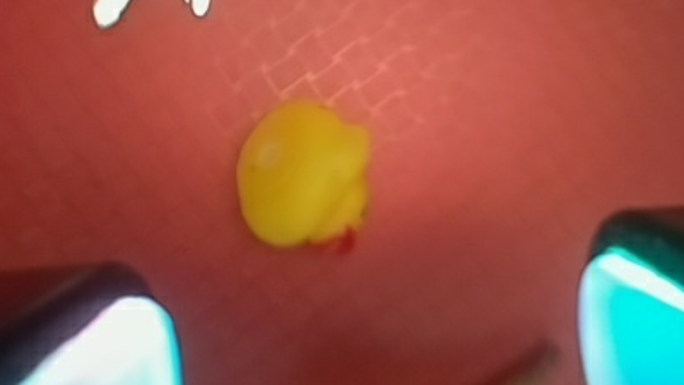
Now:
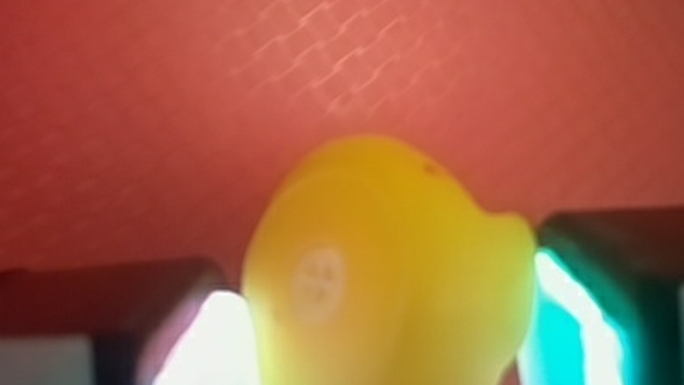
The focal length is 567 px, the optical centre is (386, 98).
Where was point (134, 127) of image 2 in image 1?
[84, 210]
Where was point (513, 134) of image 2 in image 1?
[520, 222]
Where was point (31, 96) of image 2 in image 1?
out of view
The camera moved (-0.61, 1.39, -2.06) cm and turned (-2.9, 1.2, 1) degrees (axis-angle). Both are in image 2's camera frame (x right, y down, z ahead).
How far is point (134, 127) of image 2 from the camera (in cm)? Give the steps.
Match in image 1: (84, 210)
Lens distortion: too large to triangulate
Depth ≈ 15.6 cm
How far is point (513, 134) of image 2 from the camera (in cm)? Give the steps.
Match in image 1: (520, 222)
Lens distortion: small
Without the rotation = (520, 222) rotated by (2.9, -1.2, -1) degrees = (508, 190)
Disparity in y = 190 − 134 = 56 px
Pixels from centre = 190 − 98 = 92 px
Depth = (focal length × move down − pixels from centre × move ahead) ÷ disparity = (567 × 1.39 − 92 × (-2.06)) ÷ 56 = (788.13 − (-189.52)) ÷ 56 = 977.65 ÷ 56 = 17.5 cm
